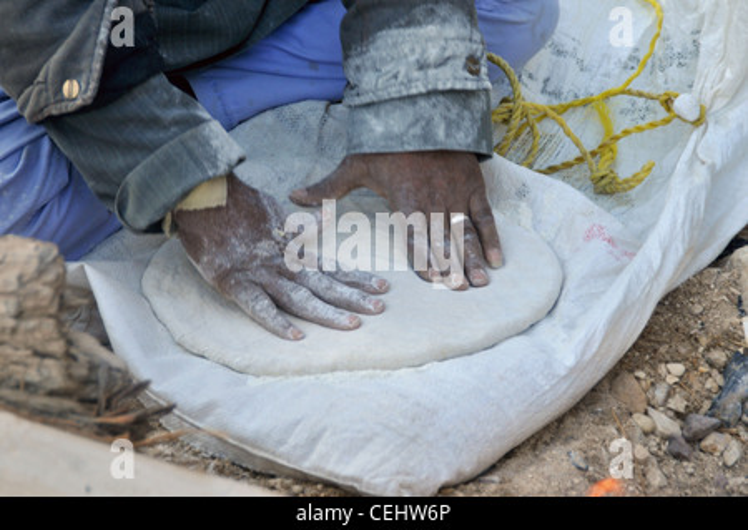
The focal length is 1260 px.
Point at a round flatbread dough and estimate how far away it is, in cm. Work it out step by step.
Pixel: (379, 334)
Endpoints: (167, 328), (556, 298)
Size in pixels = sqrt((556 - 167)**2 + (328 - 298)**2) = 390 px
Actual size ~ 36.0 cm
Depth = focal length * actual size / size in pixels = 1260 * 36.0 / 390 = 116.3 cm
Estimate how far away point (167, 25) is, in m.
1.261
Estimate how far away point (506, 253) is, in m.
1.262
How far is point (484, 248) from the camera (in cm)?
124.5
